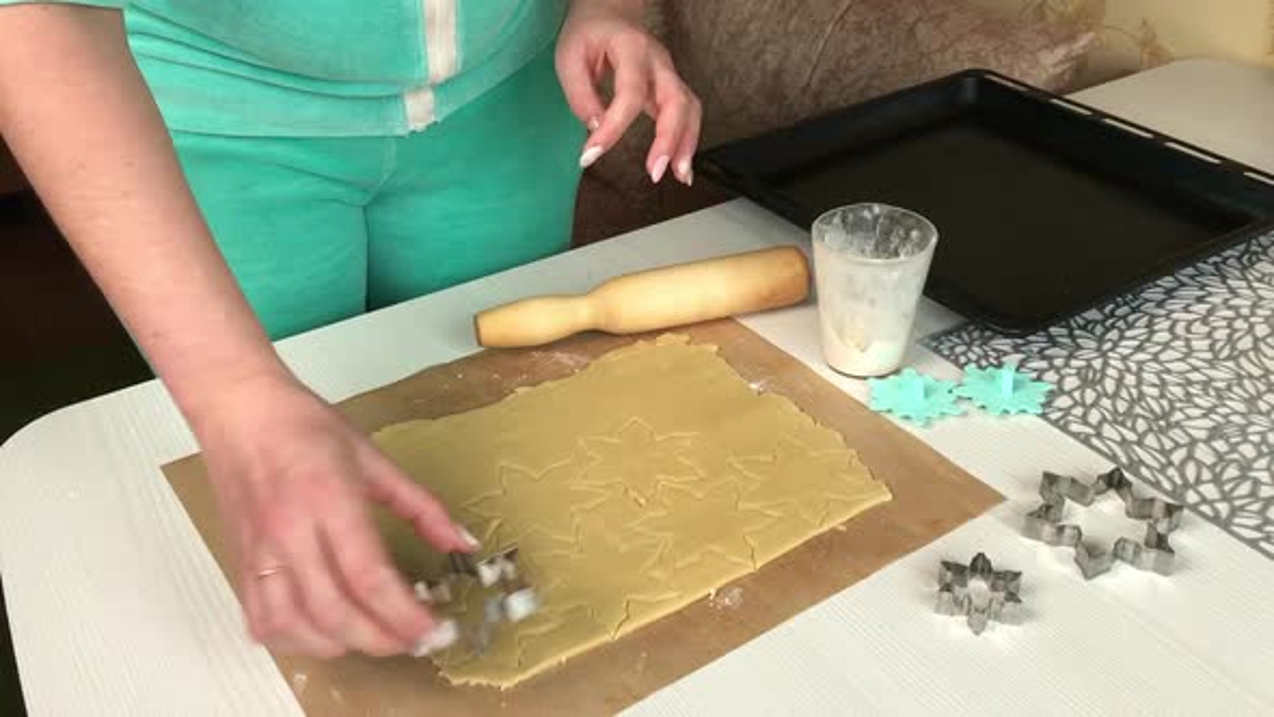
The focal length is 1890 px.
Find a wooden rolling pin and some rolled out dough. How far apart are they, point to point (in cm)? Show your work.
Wooden rolling pin: at (655, 299), depth ≈ 117.8 cm
Rolled out dough: at (629, 495), depth ≈ 103.9 cm
Gap in the image plane ≈ 11.3 cm
Depth gap = 117.8 - 103.9 = 13.9 cm
Total distance = √(gap in the image plane² + depth gap²) = √(11.3² + 13.9²) = 17.9 cm
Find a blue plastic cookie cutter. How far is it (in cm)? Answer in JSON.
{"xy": [914, 396], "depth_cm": 111.2}
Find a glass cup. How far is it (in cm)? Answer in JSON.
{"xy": [869, 283], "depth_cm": 111.0}
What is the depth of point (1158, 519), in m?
1.018
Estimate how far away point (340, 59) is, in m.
1.157
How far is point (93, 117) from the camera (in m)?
0.936
